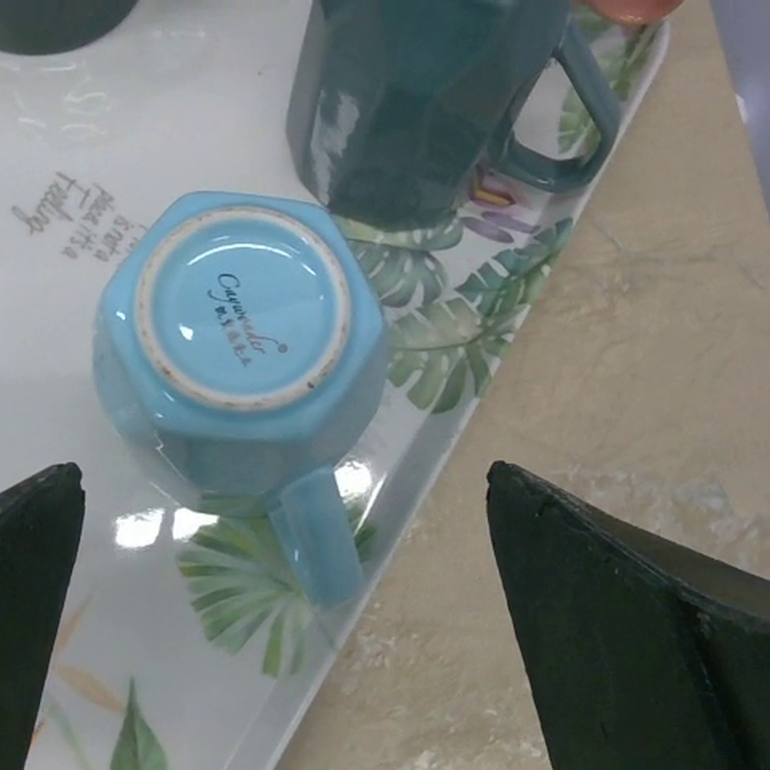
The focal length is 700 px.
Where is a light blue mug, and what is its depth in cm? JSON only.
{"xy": [239, 361], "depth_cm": 14.9}
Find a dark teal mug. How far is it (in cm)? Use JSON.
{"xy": [419, 71], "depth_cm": 19.9}
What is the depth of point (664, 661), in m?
0.079
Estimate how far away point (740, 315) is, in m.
0.289
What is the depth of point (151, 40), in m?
0.293
